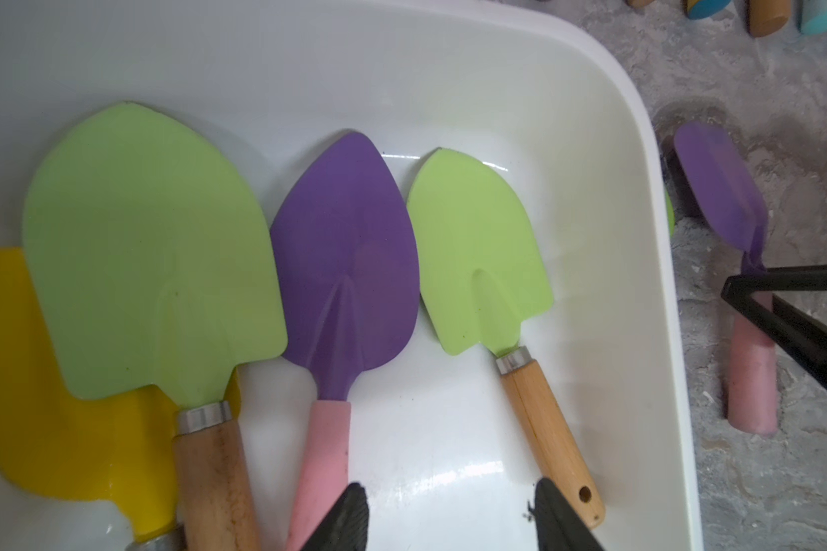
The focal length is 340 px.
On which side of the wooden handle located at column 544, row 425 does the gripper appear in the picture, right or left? left
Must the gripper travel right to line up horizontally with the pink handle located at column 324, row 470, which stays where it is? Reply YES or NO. NO
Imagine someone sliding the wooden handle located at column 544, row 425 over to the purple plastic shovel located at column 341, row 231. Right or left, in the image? left
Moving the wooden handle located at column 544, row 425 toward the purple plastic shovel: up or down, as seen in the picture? up
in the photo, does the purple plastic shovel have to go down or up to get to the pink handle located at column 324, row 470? down
